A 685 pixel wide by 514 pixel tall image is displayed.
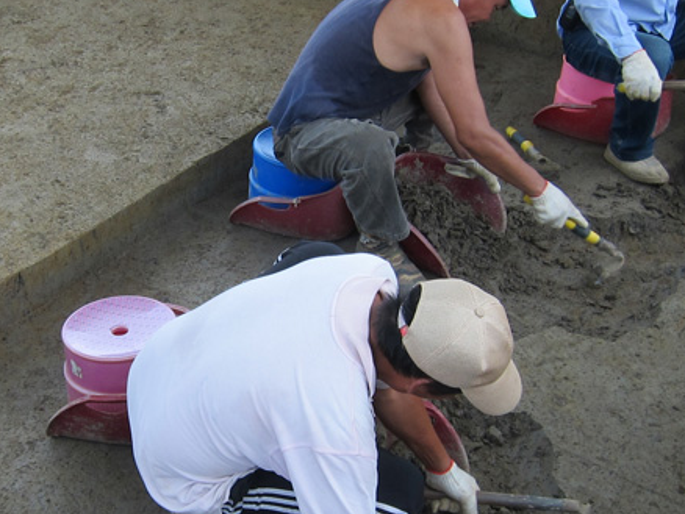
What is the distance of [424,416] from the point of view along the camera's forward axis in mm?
2794

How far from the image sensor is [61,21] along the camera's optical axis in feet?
16.8

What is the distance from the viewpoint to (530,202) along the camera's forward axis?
3.82 m

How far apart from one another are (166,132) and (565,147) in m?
1.68

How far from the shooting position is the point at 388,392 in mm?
2737

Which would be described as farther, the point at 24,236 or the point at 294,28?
the point at 294,28

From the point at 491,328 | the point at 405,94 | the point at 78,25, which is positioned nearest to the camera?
the point at 491,328

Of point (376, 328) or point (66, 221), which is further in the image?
point (66, 221)

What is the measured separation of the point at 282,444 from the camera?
2201 mm

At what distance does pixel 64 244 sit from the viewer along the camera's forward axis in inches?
147

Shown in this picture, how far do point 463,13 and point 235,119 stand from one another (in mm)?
1199

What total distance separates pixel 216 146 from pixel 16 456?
158 cm

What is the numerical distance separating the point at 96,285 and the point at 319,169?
90 centimetres

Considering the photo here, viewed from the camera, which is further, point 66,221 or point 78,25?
point 78,25

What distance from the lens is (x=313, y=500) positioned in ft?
7.20

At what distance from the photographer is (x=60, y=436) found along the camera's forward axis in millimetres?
3276

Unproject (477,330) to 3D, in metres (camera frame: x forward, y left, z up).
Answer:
(2.21, -0.26, -0.15)

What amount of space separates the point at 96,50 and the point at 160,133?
0.80 m

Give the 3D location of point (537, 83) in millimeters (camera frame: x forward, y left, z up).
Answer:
(5190, -878, 789)

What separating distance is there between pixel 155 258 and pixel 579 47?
1875 millimetres

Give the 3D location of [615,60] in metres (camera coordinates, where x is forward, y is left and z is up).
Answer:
(4.41, -1.04, 0.76)

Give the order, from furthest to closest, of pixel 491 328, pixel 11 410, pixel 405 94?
pixel 405 94, pixel 11 410, pixel 491 328

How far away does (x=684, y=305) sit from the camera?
155 inches
